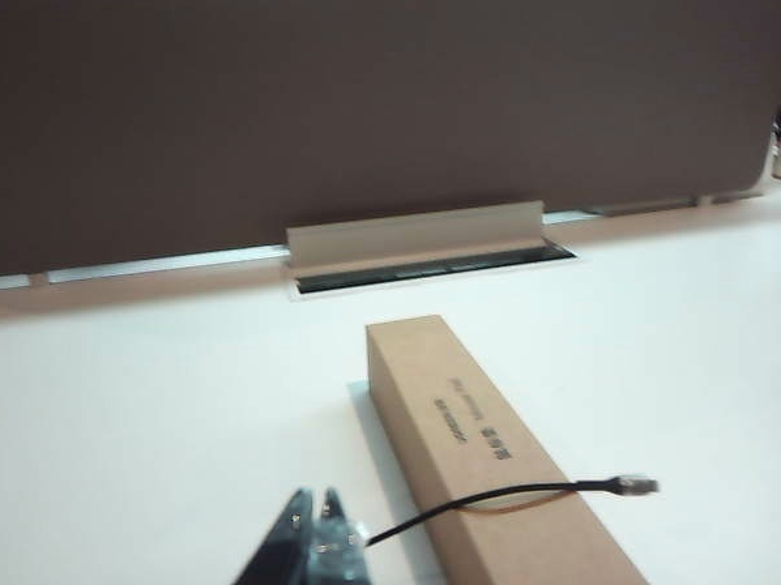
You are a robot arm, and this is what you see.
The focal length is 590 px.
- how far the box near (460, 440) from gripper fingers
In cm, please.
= 27.3
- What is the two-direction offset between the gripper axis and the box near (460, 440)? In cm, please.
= 5.9 right / 18.0 down
